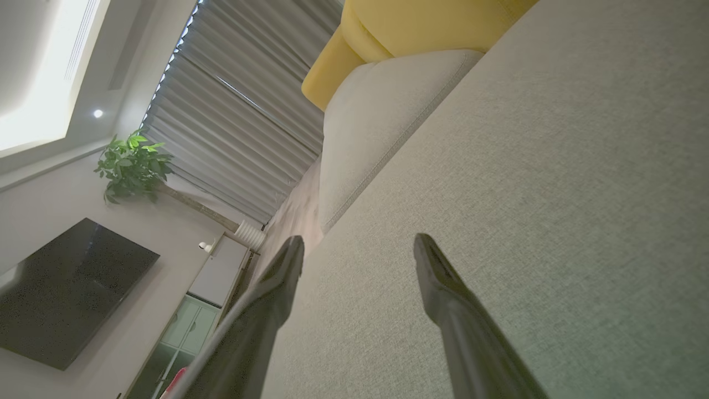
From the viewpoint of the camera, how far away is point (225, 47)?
322.2 centimetres

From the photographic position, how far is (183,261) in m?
2.84

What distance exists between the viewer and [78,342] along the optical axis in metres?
1.74

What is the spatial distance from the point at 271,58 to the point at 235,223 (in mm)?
2131

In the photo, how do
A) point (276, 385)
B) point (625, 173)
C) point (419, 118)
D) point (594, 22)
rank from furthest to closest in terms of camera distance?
point (419, 118) → point (276, 385) → point (594, 22) → point (625, 173)

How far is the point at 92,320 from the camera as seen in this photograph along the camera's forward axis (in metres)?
1.89

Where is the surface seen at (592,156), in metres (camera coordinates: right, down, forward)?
(0.148, -0.041, 0.165)

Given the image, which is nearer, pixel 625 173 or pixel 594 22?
pixel 625 173

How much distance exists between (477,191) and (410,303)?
0.356 ft

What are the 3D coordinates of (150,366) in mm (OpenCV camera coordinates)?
(-1435, 1014, 1857)

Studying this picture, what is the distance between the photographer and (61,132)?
262.1 centimetres

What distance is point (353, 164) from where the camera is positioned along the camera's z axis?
69.1 cm

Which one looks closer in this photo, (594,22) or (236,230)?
(594,22)

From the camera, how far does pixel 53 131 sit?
2.52m

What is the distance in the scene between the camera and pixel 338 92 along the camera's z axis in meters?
2.15

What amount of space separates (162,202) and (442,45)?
3612 millimetres

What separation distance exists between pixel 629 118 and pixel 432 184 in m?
0.15
